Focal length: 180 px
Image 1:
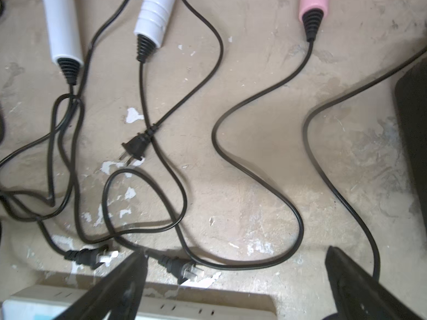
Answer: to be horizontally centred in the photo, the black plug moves right.
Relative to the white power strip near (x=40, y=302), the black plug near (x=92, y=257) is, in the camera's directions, 2.1in right, 1.7in up and 0.1in forward.
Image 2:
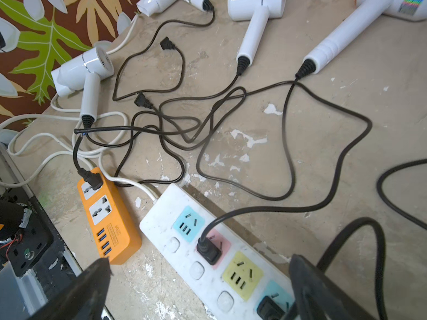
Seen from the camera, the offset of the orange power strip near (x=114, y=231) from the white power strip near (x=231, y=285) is 6.2in left, 1.3in up and 2.6in forward.
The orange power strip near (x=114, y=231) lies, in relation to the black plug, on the left side of it in the image.
